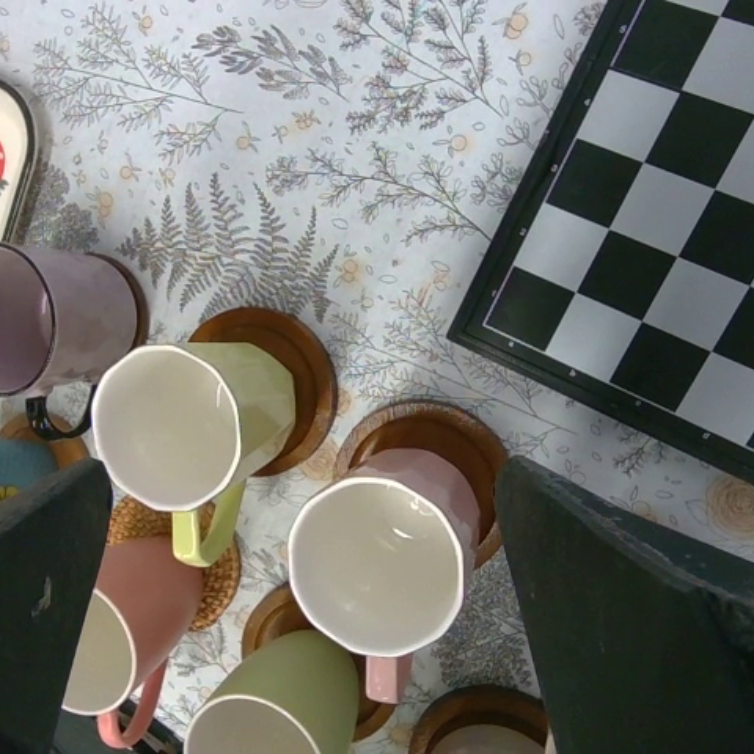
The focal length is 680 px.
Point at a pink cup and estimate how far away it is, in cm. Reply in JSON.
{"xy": [385, 530], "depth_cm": 37.9}
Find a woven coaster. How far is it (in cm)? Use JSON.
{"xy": [140, 525], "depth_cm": 48.1}
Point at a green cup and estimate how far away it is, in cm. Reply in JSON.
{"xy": [288, 707], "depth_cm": 34.3}
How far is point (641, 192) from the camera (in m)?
0.341
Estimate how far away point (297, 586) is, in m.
0.317
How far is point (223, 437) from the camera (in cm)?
41.2
